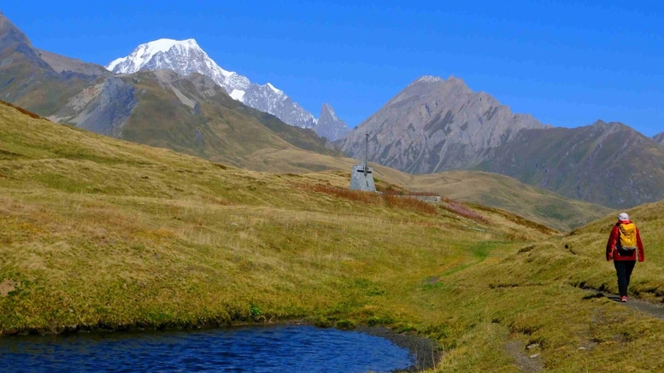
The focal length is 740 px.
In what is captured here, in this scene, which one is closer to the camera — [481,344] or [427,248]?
[481,344]

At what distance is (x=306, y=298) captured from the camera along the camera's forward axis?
173 ft

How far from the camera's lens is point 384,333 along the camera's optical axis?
45043 mm

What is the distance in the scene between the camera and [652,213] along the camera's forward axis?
2842 inches

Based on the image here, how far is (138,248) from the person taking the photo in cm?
5144

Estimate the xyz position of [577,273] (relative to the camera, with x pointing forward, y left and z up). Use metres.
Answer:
(46.21, -14.98, -5.34)

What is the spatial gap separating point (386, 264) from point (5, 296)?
125 ft

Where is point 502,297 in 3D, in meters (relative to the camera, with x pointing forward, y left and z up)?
(46.85, -10.56, -6.92)

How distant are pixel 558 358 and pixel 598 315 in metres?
5.68

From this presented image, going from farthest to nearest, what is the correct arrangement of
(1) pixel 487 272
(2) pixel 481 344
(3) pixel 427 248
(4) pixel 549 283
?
(3) pixel 427 248, (1) pixel 487 272, (4) pixel 549 283, (2) pixel 481 344

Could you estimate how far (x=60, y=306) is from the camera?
40.8 metres

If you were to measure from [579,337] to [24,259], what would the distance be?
31523 millimetres

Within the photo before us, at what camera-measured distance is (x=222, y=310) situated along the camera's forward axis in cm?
4596

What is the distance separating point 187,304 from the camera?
45.4m

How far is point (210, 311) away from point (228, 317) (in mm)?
1173

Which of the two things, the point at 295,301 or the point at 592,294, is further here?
the point at 295,301

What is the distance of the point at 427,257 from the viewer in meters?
76.6

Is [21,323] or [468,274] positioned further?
[468,274]

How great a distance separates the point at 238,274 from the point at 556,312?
2370 cm

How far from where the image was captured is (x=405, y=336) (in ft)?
145

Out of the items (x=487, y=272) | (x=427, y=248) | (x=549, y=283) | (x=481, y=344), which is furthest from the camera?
(x=427, y=248)

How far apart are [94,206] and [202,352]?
93.7ft

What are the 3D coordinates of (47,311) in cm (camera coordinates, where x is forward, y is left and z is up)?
(4008, 1557, -688)
